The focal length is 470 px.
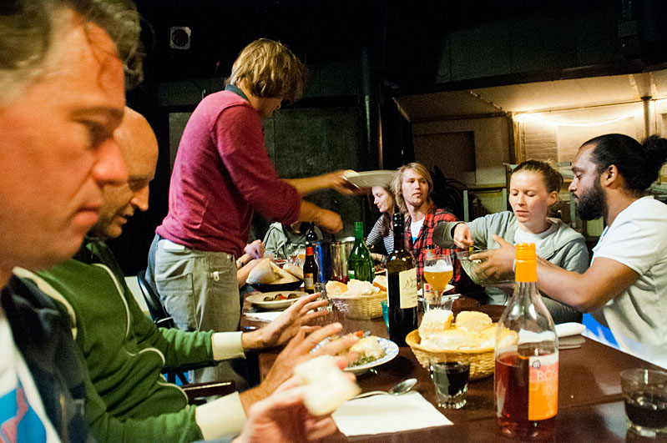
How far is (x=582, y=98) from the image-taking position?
9.90 meters

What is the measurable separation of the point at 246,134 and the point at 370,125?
4.79 meters

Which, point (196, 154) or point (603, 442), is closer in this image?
point (603, 442)

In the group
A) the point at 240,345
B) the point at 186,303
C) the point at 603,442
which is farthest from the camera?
the point at 186,303

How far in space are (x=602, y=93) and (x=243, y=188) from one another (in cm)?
955

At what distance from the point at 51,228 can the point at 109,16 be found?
27 cm

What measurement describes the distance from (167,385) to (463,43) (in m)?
6.55

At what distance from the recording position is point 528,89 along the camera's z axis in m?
8.60

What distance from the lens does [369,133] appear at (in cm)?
662

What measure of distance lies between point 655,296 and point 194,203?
183 cm

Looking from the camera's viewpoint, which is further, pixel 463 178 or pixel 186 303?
pixel 463 178

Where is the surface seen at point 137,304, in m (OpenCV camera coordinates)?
(-0.54, 0.23, 1.28)

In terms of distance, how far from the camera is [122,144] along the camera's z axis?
1.12m

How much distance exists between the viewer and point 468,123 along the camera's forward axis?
443 inches

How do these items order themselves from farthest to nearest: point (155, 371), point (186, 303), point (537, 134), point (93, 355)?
point (537, 134)
point (186, 303)
point (155, 371)
point (93, 355)

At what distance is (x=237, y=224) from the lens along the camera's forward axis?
6.87ft

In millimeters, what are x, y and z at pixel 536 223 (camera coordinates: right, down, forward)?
(1128, 9, 2598)

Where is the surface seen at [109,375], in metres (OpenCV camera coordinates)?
(-0.49, 0.34, 1.03)

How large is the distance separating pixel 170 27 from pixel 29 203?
566cm

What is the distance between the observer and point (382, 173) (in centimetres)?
222

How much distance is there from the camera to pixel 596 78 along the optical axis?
8.00m

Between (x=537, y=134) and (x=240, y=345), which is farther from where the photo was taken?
(x=537, y=134)

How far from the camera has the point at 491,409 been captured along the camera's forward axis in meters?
0.90
